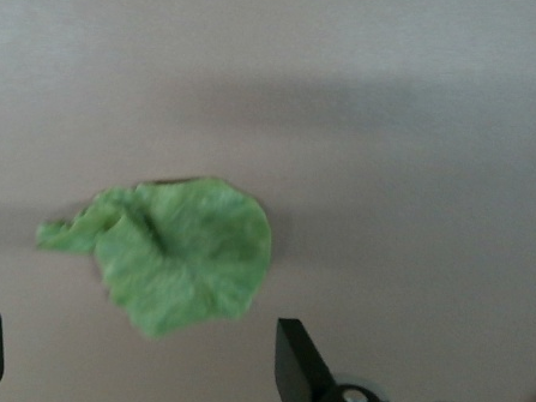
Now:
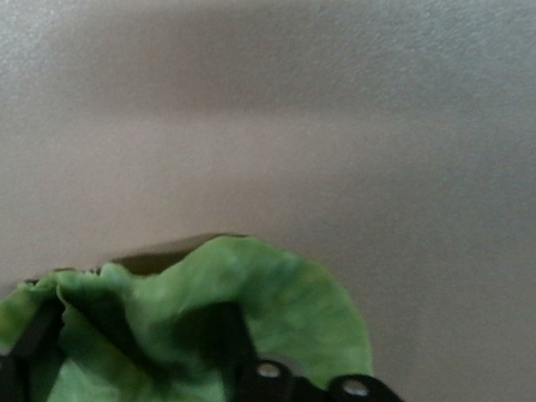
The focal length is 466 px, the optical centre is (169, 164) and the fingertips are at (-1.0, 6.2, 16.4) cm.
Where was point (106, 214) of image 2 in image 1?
[142, 162]
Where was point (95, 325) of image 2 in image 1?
[134, 222]
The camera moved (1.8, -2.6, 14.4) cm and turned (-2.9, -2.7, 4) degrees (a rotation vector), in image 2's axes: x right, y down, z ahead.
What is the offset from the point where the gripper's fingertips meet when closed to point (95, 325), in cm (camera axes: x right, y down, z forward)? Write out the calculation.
In image 1: (134, 222)
Lens distortion: small
With the camera's turn undone = (134, 222) rotated by (2.9, 2.7, -4) degrees = (159, 200)
Shift in y = 200 - 325 = -125 px
Pixels from centre = 200 - 164 = 36 px
Depth = (focal length * move down - pixels from centre * move ahead) / shift = (466 * (-2.6) - 36 * 14.4) / (-125) = (-1211.6 - 518.4) / (-125) = -1730 / (-125) = 13.8 cm
Right of the camera = (x - centre x) * depth / focal length = (95 - 169) * 13.8 / 466 = -2.2 cm
Down from the camera = (y - centre y) * depth / focal length = (325 - 164) * 13.8 / 466 = 4.8 cm
From the fingertips = (right, down, depth) - fingertips = (-2.2, 4.8, 13.8) - (-1.0, 6.2, 16.4) = (-1.2, -1.4, -2.6) cm
Between the fingers? maybe
